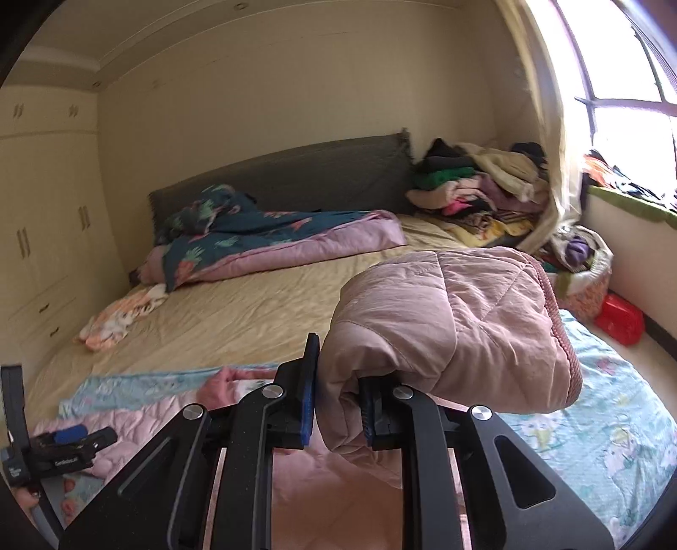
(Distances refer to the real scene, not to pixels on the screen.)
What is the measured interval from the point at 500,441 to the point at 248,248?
118.8 centimetres

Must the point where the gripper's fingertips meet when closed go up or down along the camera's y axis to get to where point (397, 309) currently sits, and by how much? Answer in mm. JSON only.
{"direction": "up", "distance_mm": 24}

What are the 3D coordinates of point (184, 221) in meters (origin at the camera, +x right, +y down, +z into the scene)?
(-0.864, -0.322, 1.270)

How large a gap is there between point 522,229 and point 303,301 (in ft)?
4.46

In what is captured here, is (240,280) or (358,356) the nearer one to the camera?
(358,356)

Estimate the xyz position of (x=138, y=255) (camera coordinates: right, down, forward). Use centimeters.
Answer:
(-201.4, -22.8, 207.0)

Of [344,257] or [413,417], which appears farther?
[344,257]

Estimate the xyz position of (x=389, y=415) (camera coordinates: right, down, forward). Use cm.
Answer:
(1.5, 4.0, 6.7)

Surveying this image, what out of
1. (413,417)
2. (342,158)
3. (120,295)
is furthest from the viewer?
(120,295)

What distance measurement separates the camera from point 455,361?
85 mm

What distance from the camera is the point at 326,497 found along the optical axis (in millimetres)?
230

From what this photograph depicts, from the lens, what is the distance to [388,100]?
5.753 feet

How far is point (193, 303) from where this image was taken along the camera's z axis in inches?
37.05

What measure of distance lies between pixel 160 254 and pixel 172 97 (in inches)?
62.96

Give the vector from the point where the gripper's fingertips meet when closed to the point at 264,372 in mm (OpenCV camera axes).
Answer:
(-139, 146, 334)

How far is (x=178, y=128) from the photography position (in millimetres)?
1698

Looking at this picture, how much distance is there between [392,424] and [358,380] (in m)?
0.02

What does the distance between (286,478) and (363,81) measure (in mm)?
2376

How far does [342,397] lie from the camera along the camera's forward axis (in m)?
0.08

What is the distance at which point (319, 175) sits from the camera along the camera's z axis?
1748mm

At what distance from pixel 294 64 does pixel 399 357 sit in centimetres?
238.5

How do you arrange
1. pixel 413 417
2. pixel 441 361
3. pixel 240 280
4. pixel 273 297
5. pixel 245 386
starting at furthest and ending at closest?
1. pixel 240 280
2. pixel 273 297
3. pixel 245 386
4. pixel 441 361
5. pixel 413 417

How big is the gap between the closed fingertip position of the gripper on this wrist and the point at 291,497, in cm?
26.4

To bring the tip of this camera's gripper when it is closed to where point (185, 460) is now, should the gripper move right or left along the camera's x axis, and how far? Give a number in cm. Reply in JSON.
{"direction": "left", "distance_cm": 3.6}

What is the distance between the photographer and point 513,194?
118.8 cm

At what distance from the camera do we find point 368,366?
0.08 m
